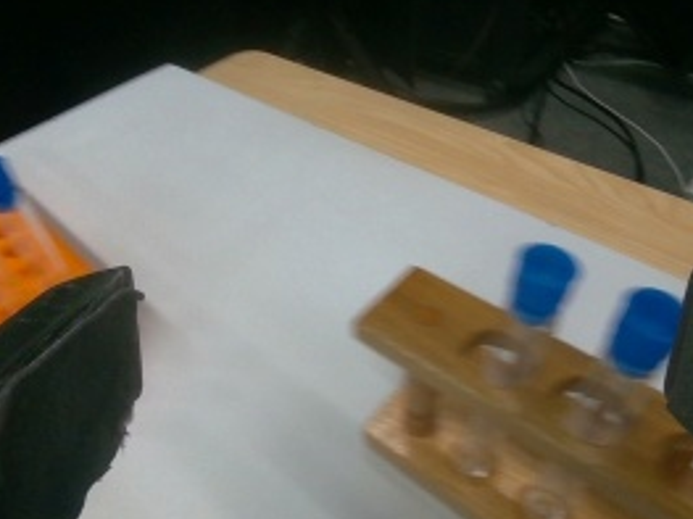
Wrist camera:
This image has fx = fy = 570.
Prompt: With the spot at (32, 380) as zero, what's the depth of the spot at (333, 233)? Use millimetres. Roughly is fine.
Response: In this image, the spot at (333, 233) is behind the spot at (32, 380) by roughly 295 millimetres.

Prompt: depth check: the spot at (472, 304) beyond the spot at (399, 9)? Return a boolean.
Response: false

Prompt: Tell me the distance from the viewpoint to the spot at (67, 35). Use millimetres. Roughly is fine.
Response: From where the picture was taken, the spot at (67, 35) is about 1084 millimetres away.

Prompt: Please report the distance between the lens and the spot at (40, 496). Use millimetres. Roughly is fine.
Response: The estimated depth of the spot at (40, 496) from the camera is 63 millimetres.

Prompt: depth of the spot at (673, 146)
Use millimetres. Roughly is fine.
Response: From the lens, the spot at (673, 146) is about 1459 millimetres away.

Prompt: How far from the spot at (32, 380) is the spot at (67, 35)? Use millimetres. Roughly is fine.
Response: From the spot at (67, 35) to the spot at (32, 380) it is 1220 millimetres.

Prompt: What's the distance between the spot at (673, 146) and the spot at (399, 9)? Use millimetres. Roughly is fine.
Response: From the spot at (673, 146) to the spot at (399, 9) it is 781 millimetres.

